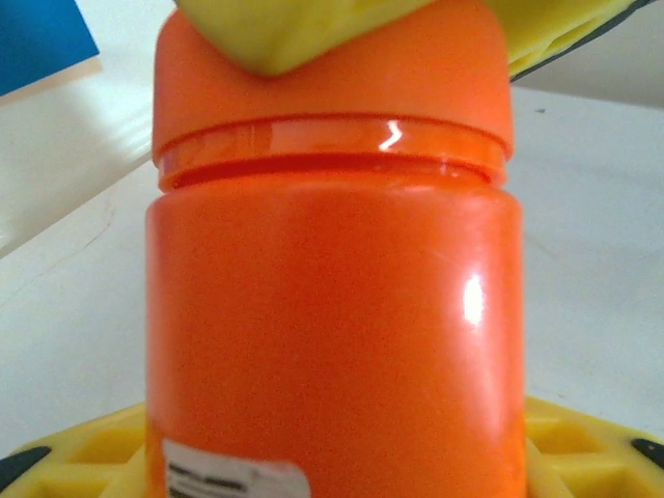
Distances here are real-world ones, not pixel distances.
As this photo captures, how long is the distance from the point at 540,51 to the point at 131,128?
54.8cm

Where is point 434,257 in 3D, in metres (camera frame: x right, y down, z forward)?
(0.012, 0.001, 0.050)

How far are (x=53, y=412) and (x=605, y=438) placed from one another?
345 millimetres

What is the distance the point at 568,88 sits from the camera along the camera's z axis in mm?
594

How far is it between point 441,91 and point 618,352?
322 mm

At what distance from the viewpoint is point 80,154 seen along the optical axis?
1.553ft

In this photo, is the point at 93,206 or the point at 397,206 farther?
the point at 93,206

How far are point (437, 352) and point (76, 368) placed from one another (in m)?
0.350

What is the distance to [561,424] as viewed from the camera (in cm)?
6.7

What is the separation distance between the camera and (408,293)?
0.049m

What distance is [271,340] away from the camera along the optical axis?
0.049 metres

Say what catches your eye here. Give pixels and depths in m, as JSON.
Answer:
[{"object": "cap", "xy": [332, 83], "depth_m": 0.050}, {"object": "white label", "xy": [233, 479], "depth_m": 0.050}]

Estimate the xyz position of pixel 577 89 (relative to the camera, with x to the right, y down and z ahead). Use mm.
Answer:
(357, -231, 588)

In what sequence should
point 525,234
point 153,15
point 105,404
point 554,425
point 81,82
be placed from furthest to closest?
point 153,15 → point 81,82 → point 525,234 → point 105,404 → point 554,425

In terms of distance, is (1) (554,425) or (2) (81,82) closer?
(1) (554,425)

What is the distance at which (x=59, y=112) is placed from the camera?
0.440 metres

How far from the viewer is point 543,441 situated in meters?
0.068

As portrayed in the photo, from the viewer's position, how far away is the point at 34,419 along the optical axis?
288 millimetres
